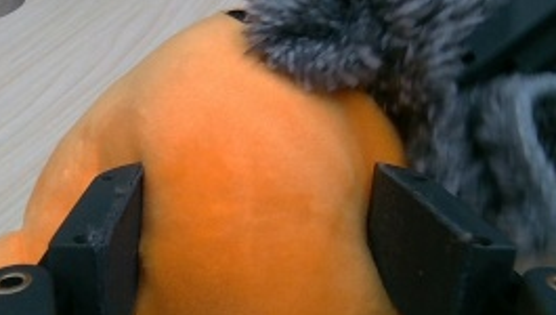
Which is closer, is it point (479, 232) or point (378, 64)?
point (479, 232)

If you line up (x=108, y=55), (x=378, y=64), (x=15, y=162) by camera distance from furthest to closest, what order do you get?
(x=108, y=55)
(x=15, y=162)
(x=378, y=64)

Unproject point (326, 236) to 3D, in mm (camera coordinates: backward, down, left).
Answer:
(-85, 14, -8)

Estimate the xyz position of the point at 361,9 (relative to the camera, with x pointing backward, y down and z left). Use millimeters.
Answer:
(-101, -31, -17)

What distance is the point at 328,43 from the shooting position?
10.1 cm

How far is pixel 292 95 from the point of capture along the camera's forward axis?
3.43 inches

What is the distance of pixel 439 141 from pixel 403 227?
2.6 centimetres

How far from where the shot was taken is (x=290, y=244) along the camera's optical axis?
0.270 ft

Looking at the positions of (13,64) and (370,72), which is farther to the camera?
(13,64)

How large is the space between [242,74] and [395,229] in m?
0.040

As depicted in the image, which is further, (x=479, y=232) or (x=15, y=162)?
(x=15, y=162)

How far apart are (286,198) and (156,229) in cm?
2.5

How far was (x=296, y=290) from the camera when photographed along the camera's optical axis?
8.0 centimetres

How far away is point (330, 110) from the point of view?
0.309 feet

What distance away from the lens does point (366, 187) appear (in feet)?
0.305

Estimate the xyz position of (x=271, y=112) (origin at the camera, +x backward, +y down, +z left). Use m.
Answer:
(-0.086, -0.008, 0.001)

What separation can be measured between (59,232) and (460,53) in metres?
0.084

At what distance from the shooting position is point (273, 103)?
3.40 inches

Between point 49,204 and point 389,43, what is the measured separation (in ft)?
0.264

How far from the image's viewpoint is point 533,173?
9.8cm

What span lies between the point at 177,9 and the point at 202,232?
29.8 centimetres

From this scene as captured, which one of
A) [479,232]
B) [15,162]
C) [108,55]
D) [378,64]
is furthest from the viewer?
[108,55]

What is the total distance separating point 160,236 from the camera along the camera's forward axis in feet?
0.276
